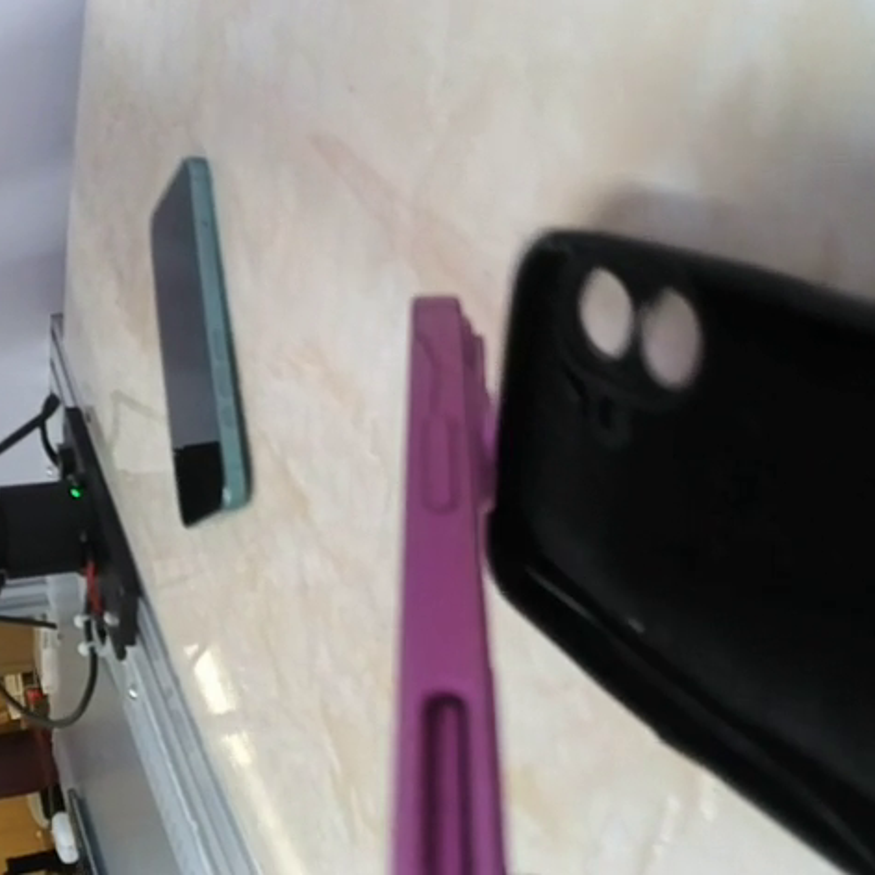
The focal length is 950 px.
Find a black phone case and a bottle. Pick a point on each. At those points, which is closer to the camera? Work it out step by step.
Black phone case: pixel (775, 549), depth ≈ 13.9 cm
Bottle: pixel (10, 764), depth ≈ 98.7 cm
Compare the depths: 13.9 < 98.7
Answer: black phone case
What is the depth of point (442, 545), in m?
0.087
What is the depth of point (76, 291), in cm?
65.2
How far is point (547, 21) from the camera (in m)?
0.181
